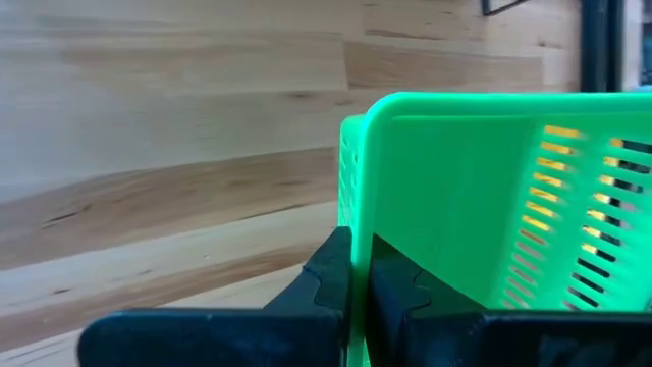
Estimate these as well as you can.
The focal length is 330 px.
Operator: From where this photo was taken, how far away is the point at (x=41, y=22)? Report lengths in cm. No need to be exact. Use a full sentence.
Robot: The depth of the point at (x=41, y=22) is 18 centimeters.
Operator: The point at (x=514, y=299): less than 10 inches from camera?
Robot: Yes
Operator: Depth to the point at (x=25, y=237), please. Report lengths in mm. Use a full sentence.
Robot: In this image, the depth of the point at (x=25, y=237) is roughly 182 millimeters.
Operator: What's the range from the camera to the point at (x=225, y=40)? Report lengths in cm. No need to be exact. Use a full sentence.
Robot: The point at (x=225, y=40) appears at a camera distance of 22 centimeters.
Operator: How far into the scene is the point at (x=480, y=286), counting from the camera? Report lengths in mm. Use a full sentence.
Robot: The camera is separated from the point at (x=480, y=286) by 188 millimeters.
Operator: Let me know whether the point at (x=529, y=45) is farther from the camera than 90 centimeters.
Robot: No
